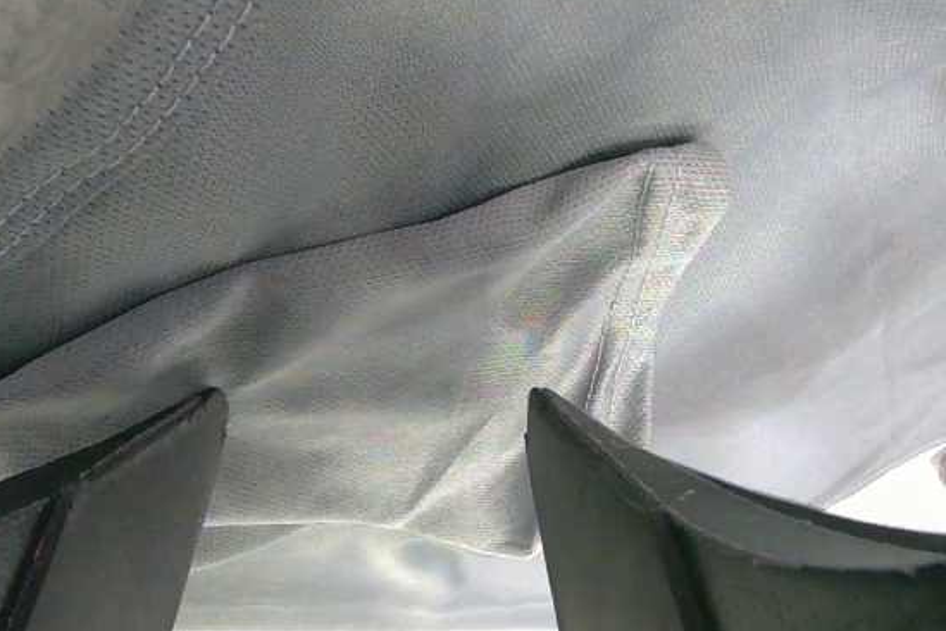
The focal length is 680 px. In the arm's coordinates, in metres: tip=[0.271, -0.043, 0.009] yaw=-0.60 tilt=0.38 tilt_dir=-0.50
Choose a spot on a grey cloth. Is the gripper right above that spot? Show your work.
Grey cloth: at (331, 73)
Going straight down, the gripper lands at: (358, 384)
Offset right in the image ≈ 0.000 m
Offset up in the image ≈ 0.075 m
Image right, in the arm's axes = (cos(yaw), sin(yaw)) = (cos(-0.60), sin(-0.60)) = (0.825, -0.565)
Image up, in the arm's axes = (-sin(yaw), cos(yaw)) = (0.565, 0.825)
Move = offset right * image right + offset up * image up = 0.000 * (0.825, -0.565) + 0.075 * (0.565, 0.825) = (0.042, 0.062) m
New position = tip + move = (0.271, -0.043) + (0.042, 0.062) = (0.313, 0.019) m
Length of the move = sqrt(0.042^2 + 0.062^2) = 0.075 m
Lined up (within 0.02 m)? 0.075 >= 0.02, so no
